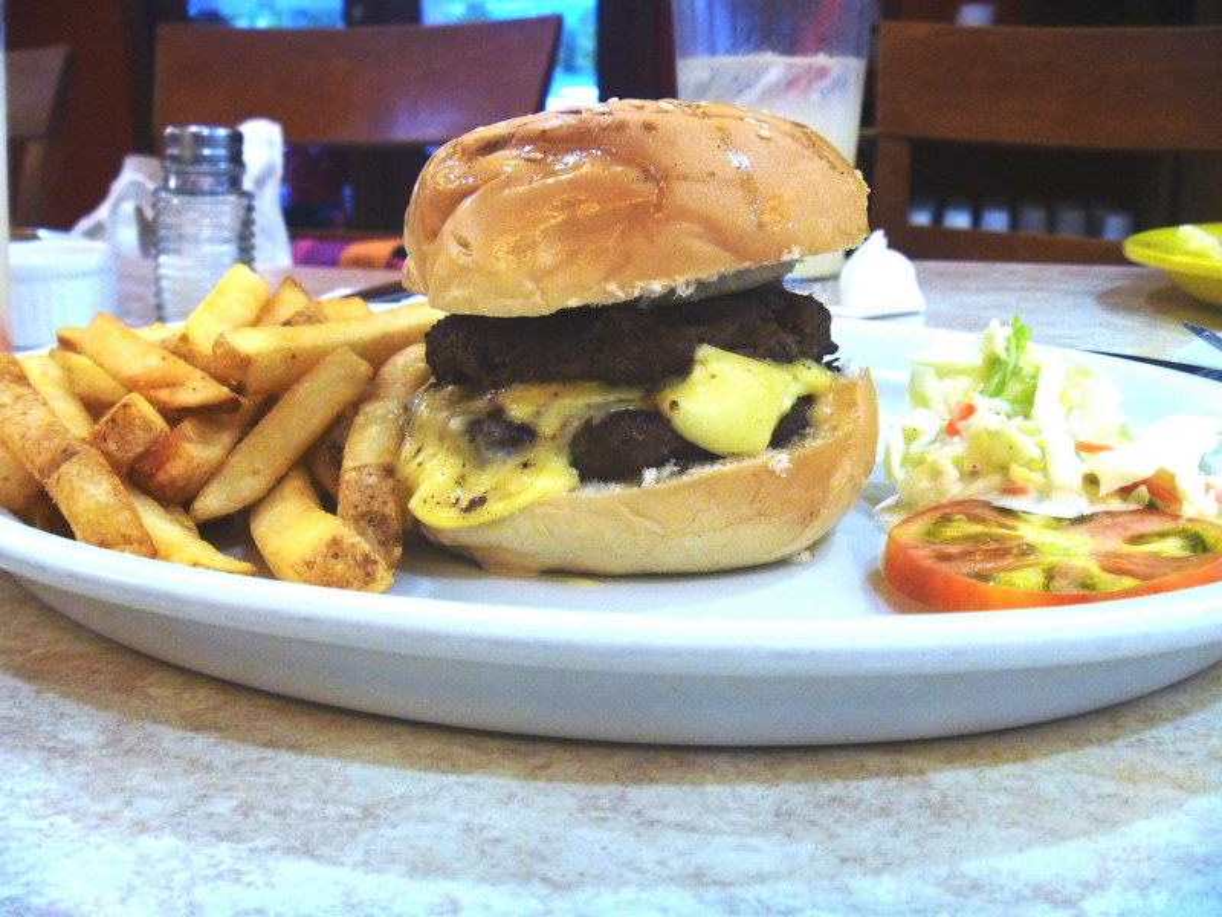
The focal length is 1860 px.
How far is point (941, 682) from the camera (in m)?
0.34
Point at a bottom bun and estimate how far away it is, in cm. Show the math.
Position in the image: (694, 506)
Edge pixels: (431, 540), (874, 457)
Span in pixels = √((874 - 431)² + (540 - 457)²) = 451 px
Physical span ≈ 10.4 cm
Distance from the camera = focal length × physical span / span in pixels = 1860 × 10.4 / 451 = 42.9 cm
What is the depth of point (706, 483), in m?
0.42
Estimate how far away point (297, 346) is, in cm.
44.3
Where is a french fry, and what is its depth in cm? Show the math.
Position in the image: (310, 346)
Edge pixels: (213, 367), (439, 315)
Span in pixels = √((439 - 213)² + (367 - 315)²) = 232 px
Physical span ≈ 5.5 cm
Distance from the camera = focal length × physical span / span in pixels = 1860 × 5.5 / 232 = 44.1 cm
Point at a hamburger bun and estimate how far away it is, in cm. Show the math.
Position in the image: (660, 297)
Edge pixels: (605, 572), (660, 104)
Span in pixels = √((660 - 605)² + (572 - 104)²) = 471 px
Physical span ≈ 10.8 cm
Distance from the camera = focal length × physical span / span in pixels = 1860 × 10.8 / 471 = 42.6 cm
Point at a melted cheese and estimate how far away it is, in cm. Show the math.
Position in the image: (561, 410)
Edge pixels: (399, 471), (830, 373)
Span in pixels = √((830 - 399)² + (471 - 373)²) = 442 px
Physical span ≈ 10.2 cm
Distance from the camera = focal length × physical span / span in pixels = 1860 × 10.2 / 442 = 42.9 cm
